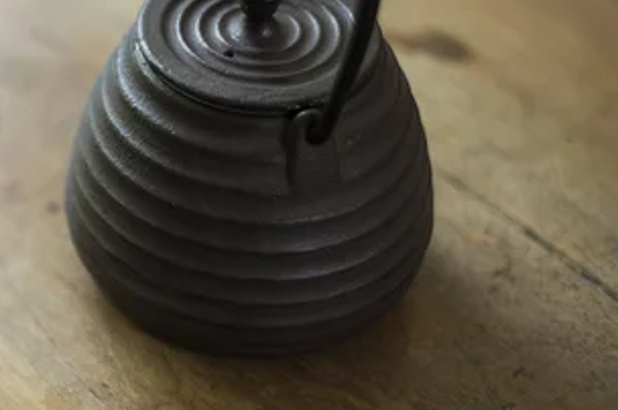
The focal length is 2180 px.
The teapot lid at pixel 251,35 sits 29.1 inches from the camera.
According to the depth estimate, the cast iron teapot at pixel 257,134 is 28.4 inches from the camera.
